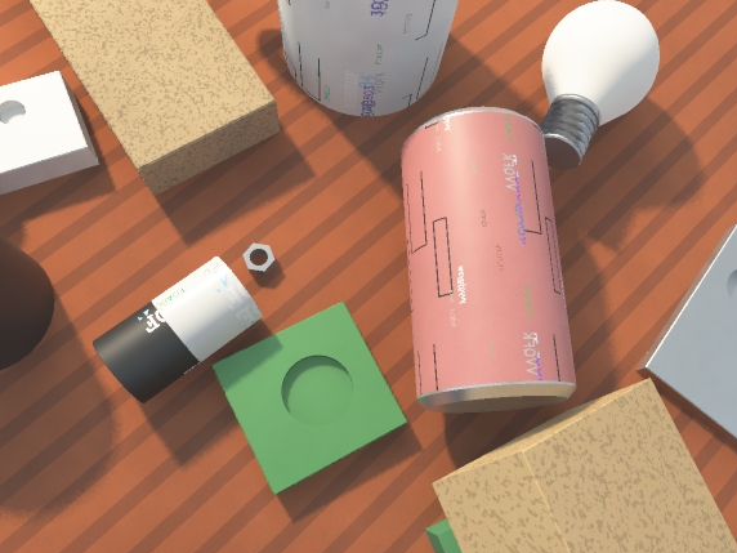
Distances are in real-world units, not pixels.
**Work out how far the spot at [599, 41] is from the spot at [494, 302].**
~14.4 centimeters

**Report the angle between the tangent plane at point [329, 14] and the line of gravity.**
~0°

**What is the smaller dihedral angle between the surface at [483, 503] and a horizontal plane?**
~58°

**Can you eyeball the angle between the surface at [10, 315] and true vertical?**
~0°

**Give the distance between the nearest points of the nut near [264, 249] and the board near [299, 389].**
~3.0 centimeters

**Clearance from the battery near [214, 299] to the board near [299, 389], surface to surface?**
~0.4 centimeters

